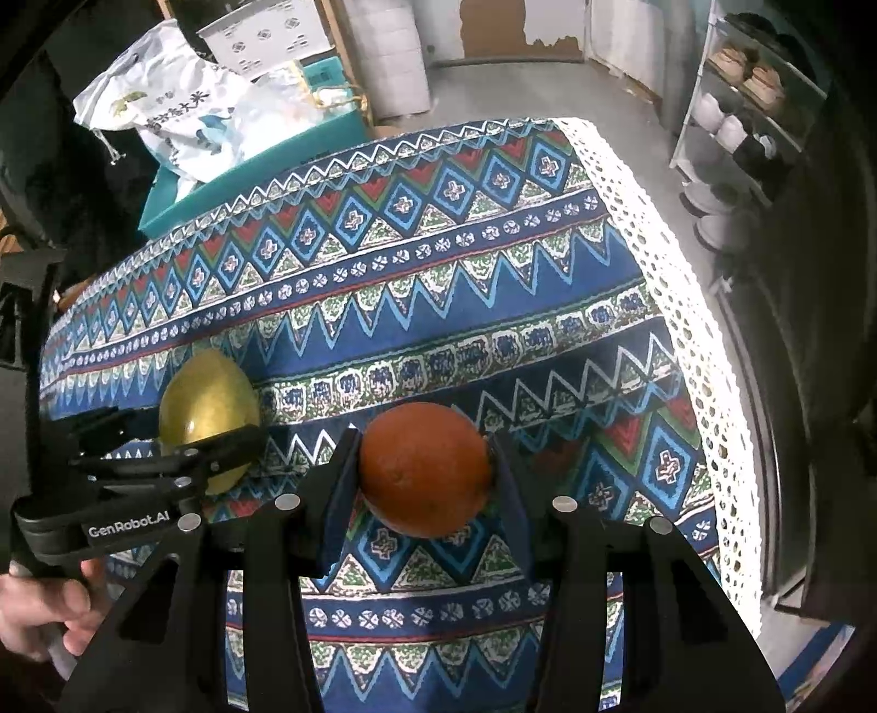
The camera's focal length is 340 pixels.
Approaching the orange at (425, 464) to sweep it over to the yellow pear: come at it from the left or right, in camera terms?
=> Right.
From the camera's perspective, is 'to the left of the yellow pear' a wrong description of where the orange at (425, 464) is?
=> Yes.
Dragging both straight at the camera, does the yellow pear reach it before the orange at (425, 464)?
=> No.
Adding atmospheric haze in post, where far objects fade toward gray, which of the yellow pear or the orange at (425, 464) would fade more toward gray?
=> The yellow pear.
